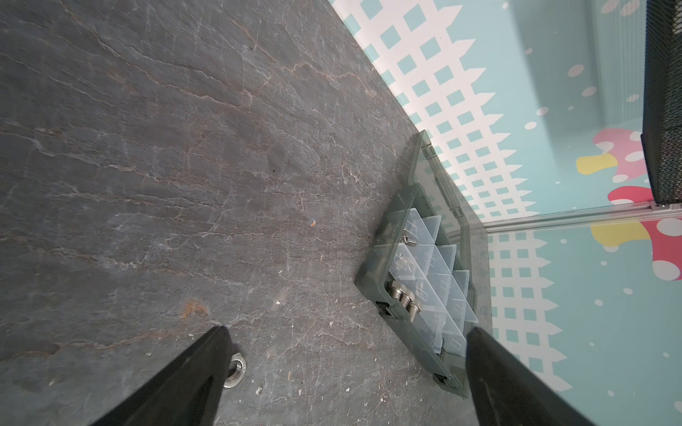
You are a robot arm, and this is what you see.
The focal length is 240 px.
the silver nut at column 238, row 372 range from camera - 0.20 m
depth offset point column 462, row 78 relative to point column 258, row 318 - 0.26 m
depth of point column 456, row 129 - 0.59 m
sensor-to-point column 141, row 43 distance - 0.19 m
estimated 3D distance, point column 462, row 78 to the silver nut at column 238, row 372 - 0.57 m
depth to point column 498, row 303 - 0.77 m
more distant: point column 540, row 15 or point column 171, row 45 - point column 540, row 15
